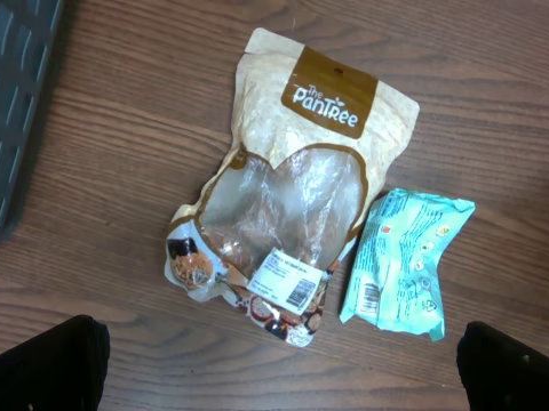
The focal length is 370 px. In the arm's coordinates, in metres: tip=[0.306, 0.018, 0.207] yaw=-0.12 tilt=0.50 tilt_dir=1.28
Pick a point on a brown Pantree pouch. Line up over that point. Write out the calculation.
Brown Pantree pouch: at (260, 240)
Going straight down, the gripper lands at: (255, 260)
Offset right in the picture ≈ 0.003 m
Offset up in the picture ≈ 0.015 m
Picture right, in the arm's axes = (cos(yaw), sin(yaw)) = (cos(-0.12), sin(-0.12)) = (0.993, -0.120)
Picture up, in the arm's axes = (-sin(yaw), cos(yaw)) = (0.120, 0.993)
Move = offset right * picture right + offset up * picture up = 0.003 * (0.993, -0.120) + 0.015 * (0.120, 0.993) = (0.005, 0.015) m
Goal = tip + move = (0.306, 0.018) + (0.005, 0.015) = (0.311, 0.033) m
Length of the move = sqrt(0.005^2 + 0.015^2) = 0.016 m
Lined up before moving (within 0.02 m)? 0.016 < 0.02, so yes
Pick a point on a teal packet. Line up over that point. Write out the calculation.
Teal packet: at (418, 220)
Going straight down, the gripper lands at: (255, 260)
Offset right in the picture ≈ 0.125 m
Offset up in the picture ≈ 0.031 m
Picture right, in the arm's axes = (cos(yaw), sin(yaw)) = (cos(-0.12), sin(-0.12)) = (0.993, -0.120)
Picture up, in the arm's axes = (-sin(yaw), cos(yaw)) = (0.120, 0.993)
Move = offset right * picture right + offset up * picture up = 0.125 * (0.993, -0.120) + 0.031 * (0.120, 0.993) = (0.128, 0.016) m
Goal = tip + move = (0.306, 0.018) + (0.128, 0.016) = (0.434, 0.034) m
Length of the move = sqrt(0.128^2 + 0.016^2) = 0.129 m
Lined up before moving (within 0.02 m)? 0.129 >= 0.02, so no
